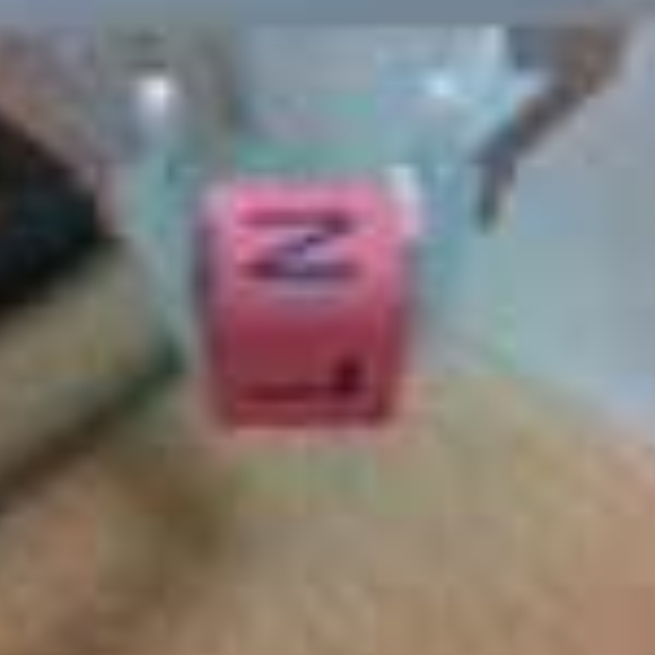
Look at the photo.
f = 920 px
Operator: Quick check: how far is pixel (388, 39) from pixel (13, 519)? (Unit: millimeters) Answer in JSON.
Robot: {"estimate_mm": 247}
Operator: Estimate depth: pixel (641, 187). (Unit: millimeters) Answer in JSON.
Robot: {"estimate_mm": 329}
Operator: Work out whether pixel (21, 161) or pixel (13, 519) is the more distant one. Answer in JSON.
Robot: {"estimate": "pixel (13, 519)"}
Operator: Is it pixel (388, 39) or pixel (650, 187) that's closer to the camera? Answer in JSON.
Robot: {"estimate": "pixel (650, 187)"}
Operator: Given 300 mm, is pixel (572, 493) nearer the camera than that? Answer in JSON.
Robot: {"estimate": false}
